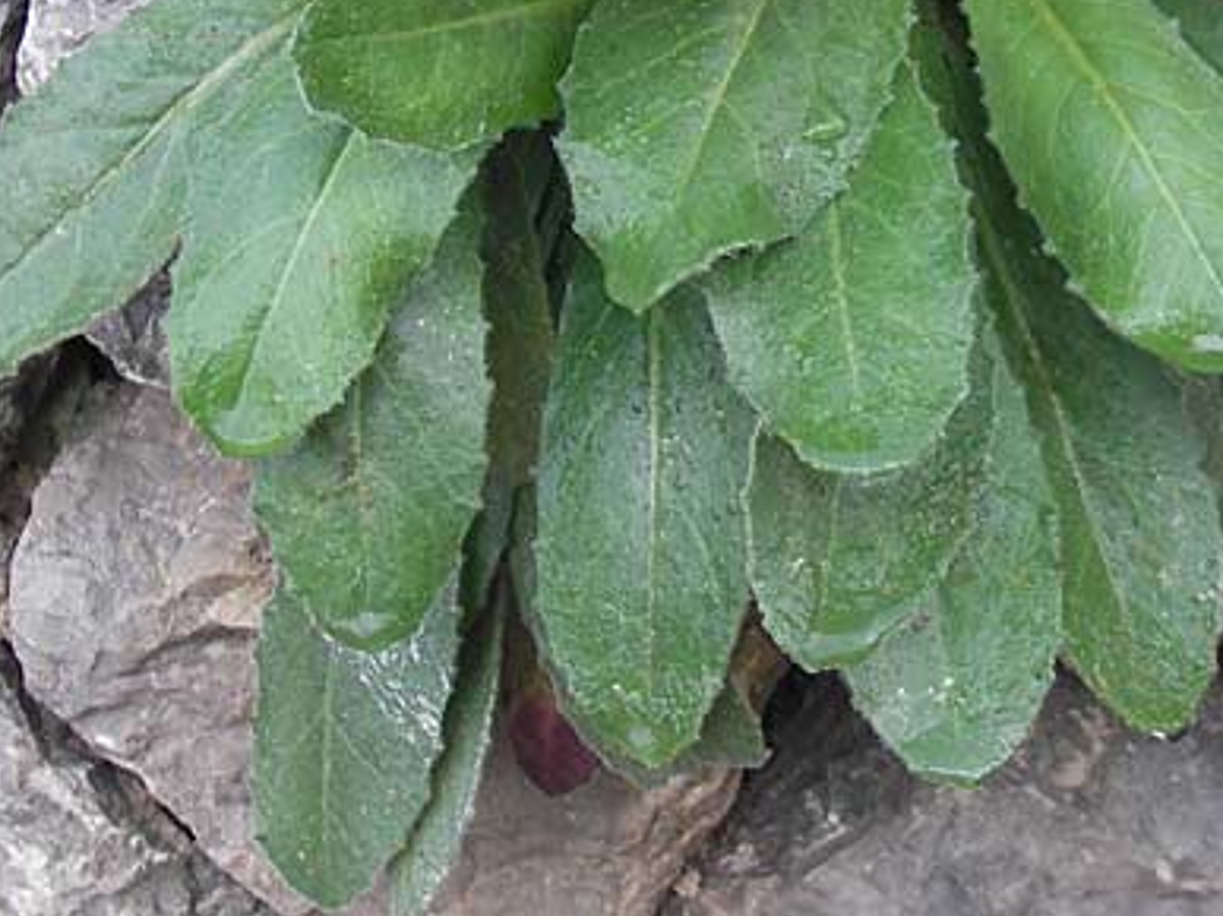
Give an estimate of the overall length of the serrated leaf seen at (1101, 459).
=> 137 millimeters
What distance separates the rock seen at (191, 690) from the camera?
=> 565 millimeters
